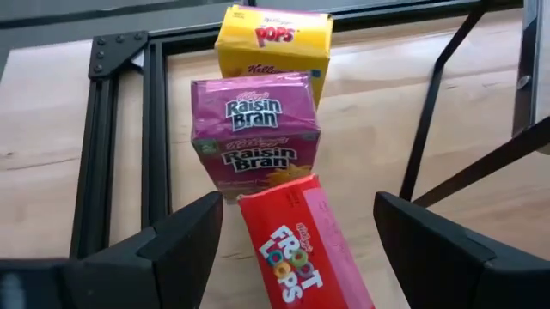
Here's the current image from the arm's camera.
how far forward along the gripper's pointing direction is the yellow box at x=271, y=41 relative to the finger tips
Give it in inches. 3.7 in.
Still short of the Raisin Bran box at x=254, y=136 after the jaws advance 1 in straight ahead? Yes.
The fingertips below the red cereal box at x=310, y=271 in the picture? No.
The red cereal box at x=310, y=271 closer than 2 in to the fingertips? Yes.
